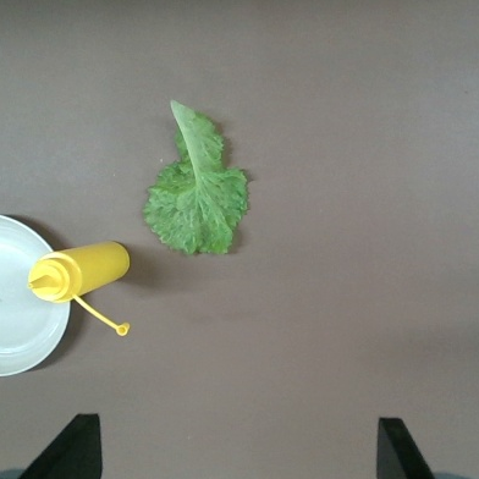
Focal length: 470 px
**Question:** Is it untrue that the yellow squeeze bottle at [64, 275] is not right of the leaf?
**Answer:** No.

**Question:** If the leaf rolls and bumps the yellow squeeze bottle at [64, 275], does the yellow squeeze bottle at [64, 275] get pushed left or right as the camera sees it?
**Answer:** Left.

